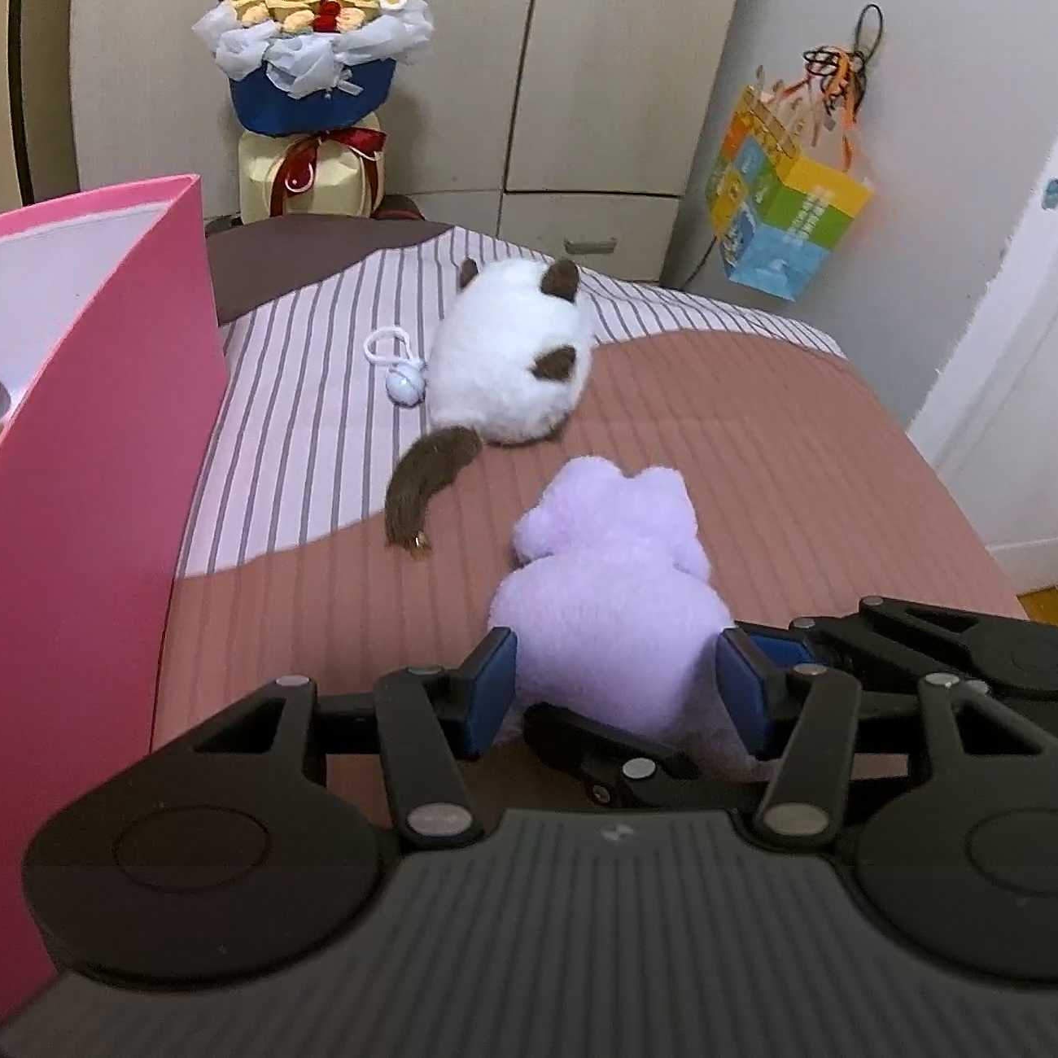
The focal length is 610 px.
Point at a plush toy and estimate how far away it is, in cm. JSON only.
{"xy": [509, 351], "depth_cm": 23.3}
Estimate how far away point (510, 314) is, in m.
0.23
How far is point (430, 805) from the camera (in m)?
0.06
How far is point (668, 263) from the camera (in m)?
1.17
